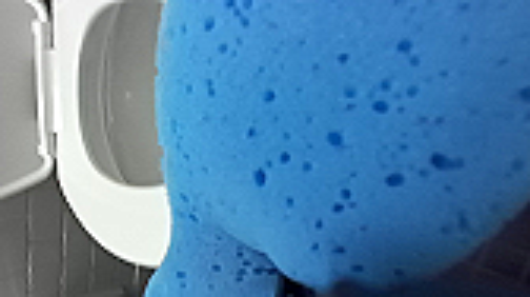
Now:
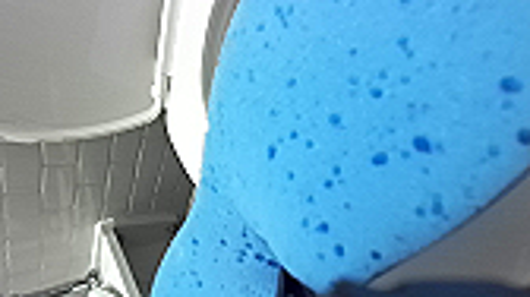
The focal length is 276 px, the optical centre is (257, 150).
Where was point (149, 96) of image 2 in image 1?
[38, 156]
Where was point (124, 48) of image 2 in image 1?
[1, 114]
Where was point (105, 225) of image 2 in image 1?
out of view
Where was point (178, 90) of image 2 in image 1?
[63, 141]
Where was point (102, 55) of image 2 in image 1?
out of view
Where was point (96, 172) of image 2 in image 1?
[12, 258]
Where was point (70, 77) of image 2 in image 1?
out of view
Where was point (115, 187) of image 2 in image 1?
[40, 271]
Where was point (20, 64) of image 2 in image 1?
out of view
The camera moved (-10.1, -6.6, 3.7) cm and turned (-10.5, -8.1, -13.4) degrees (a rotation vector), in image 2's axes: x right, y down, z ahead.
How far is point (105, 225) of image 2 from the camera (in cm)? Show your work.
Same point in image 1: out of view, so can't triangulate
Depth by eye ~ 89.6 cm
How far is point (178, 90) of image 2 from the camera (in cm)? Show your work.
Same point in image 1: (63, 141)
Lens distortion: small
Corrected for the turn = (63, 141) rotated by (10.5, 8.1, 13.4) degrees = (123, 54)
Shift in x = 123 - 178 = -55 px
Pixels from centre = 123 - 257 = -134 px
Depth = (focal length * move right - pixels from centre * move ahead) / shift = (276 * (-10.1) - (-134) * 3.7) / (-55) = (-2787.6 - (-495.8)) / (-55) = -2291.8 / (-55) = 41.7 cm
